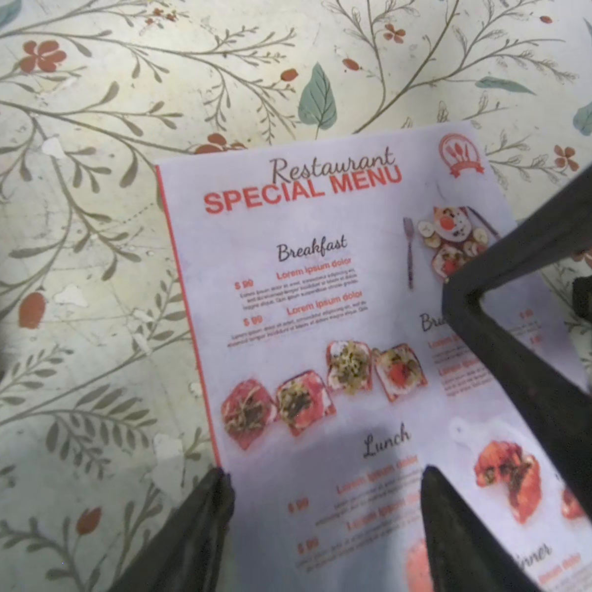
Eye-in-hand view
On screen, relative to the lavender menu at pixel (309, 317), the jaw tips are lower.
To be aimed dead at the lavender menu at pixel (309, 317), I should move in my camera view up.
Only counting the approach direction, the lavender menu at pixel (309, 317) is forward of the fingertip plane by 4.0 centimetres.
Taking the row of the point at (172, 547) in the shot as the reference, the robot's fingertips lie above it.
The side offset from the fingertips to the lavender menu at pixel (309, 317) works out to 0.4 centimetres left.
